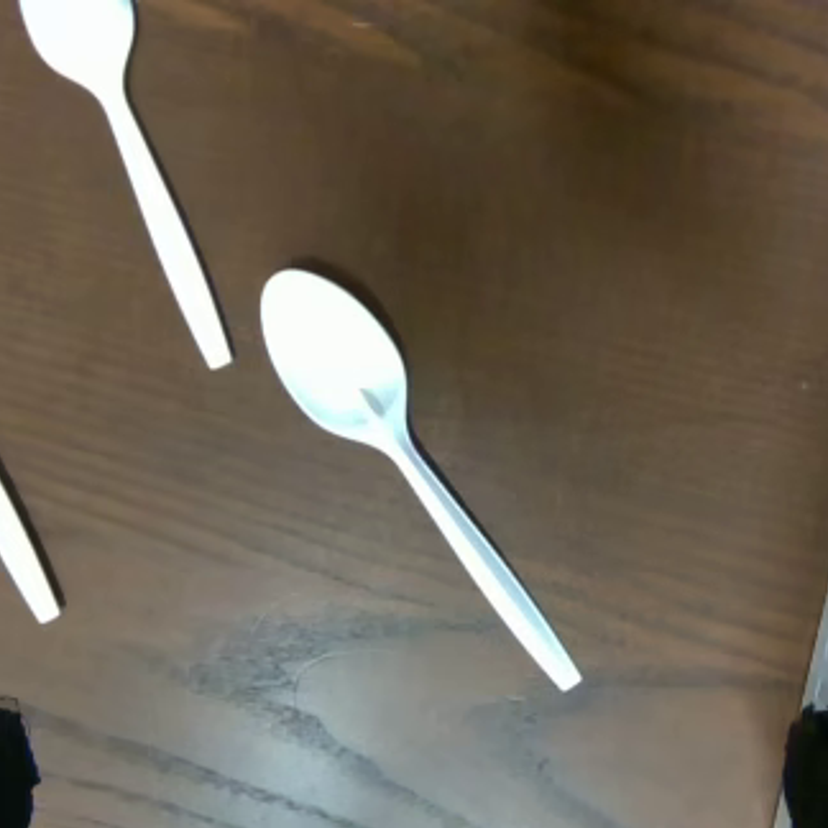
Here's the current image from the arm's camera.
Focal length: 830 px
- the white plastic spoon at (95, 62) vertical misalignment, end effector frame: up by 70 mm
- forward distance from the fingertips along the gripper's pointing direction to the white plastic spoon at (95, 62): 245 mm
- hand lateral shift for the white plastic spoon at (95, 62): left by 105 mm
